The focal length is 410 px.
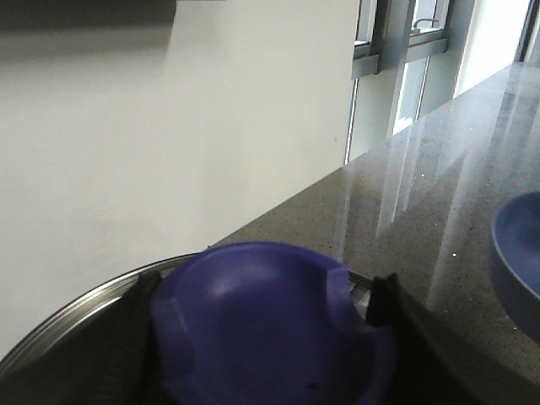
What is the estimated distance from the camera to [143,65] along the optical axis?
1.223 ft

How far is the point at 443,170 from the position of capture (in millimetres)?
779

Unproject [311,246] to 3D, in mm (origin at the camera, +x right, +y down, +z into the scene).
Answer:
(54, 80, 542)

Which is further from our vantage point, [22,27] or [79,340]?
[22,27]

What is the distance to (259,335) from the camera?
9.7cm

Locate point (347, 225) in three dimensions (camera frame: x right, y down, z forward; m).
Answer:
(0.109, 0.057, 0.593)

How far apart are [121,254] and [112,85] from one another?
6.55 inches

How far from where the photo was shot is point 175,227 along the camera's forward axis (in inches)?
18.41

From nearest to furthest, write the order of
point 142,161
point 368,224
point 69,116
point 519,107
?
point 69,116 → point 142,161 → point 368,224 → point 519,107

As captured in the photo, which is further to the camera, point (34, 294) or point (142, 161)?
point (142, 161)

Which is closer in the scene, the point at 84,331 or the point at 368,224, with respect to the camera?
the point at 84,331

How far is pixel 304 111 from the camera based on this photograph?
614 millimetres

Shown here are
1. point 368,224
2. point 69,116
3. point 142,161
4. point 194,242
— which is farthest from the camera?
point 368,224

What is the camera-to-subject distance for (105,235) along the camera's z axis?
39.5 cm

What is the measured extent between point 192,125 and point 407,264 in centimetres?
30.9

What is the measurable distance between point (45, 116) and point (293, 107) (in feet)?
1.117

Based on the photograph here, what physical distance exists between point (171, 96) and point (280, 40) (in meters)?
0.181

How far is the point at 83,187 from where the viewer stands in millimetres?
362

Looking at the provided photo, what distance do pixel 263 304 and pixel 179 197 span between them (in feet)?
1.212

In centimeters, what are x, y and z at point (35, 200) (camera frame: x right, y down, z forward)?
(-18.6, 1.2, 33.3)

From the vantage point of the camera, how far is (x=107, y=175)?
0.377 m

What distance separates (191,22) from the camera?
40.1 cm

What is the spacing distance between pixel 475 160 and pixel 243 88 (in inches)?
21.81
